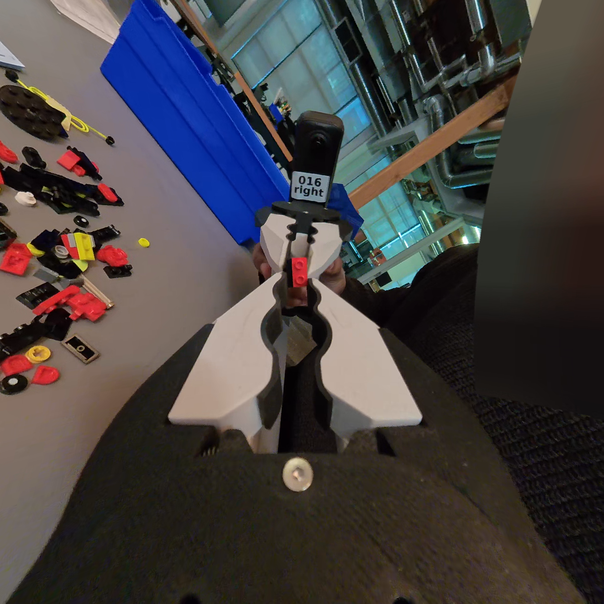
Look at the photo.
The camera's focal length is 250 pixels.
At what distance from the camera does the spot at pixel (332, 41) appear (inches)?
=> 191.6 inches.
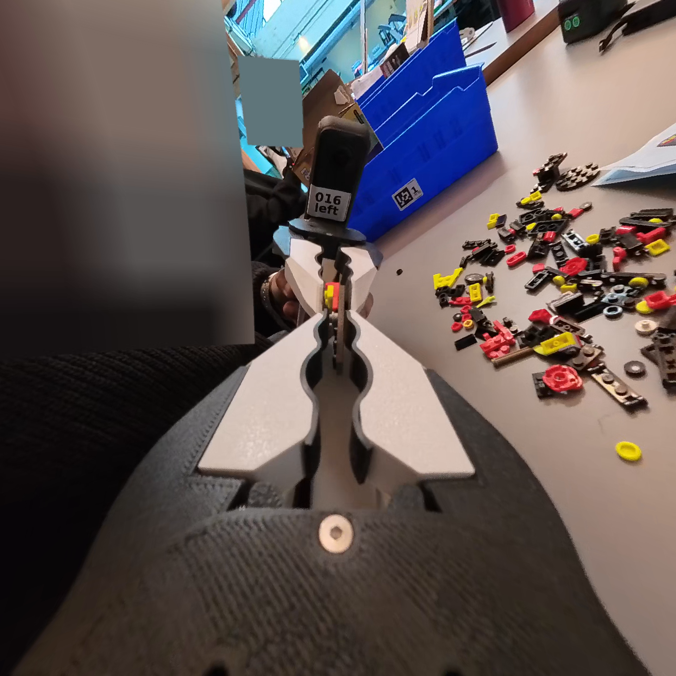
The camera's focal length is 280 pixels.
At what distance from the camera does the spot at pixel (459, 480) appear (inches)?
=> 2.5 inches.
